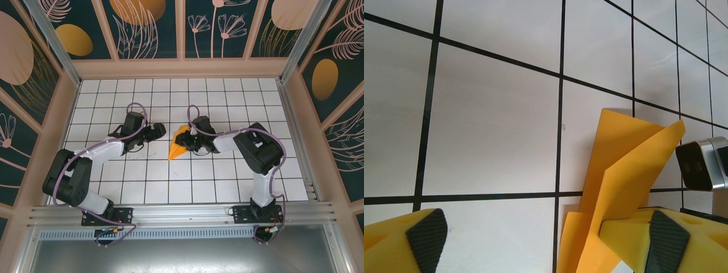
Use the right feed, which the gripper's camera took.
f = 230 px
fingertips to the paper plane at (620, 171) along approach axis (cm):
8.3
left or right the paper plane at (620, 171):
right
